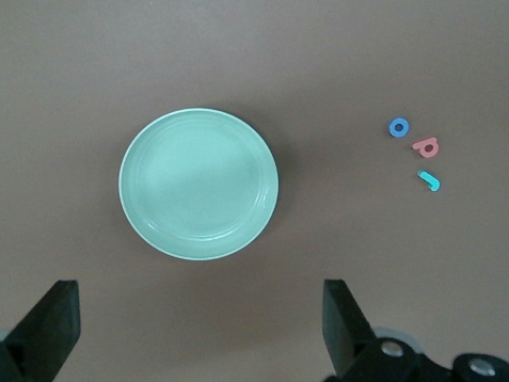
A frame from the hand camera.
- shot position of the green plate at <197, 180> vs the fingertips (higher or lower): higher
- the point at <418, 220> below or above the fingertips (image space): above
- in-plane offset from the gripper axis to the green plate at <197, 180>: left: 0.03 meters, down: 0.03 meters
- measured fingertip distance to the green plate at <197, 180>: 0.37 meters
